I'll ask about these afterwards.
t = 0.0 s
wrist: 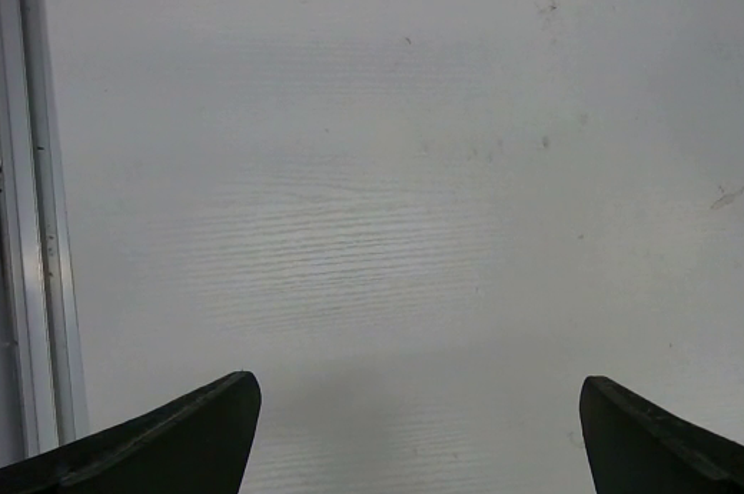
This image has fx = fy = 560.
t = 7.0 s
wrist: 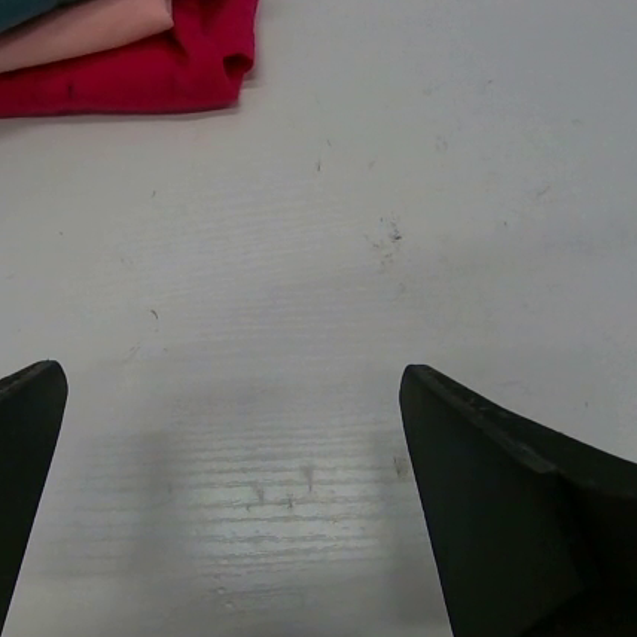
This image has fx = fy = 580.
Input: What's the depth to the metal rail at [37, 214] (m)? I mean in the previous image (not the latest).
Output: 0.311 m
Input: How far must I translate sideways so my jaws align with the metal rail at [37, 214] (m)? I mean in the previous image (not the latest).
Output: 0.221 m to the left
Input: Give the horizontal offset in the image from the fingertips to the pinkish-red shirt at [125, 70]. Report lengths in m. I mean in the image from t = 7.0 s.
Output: 0.048 m to the left
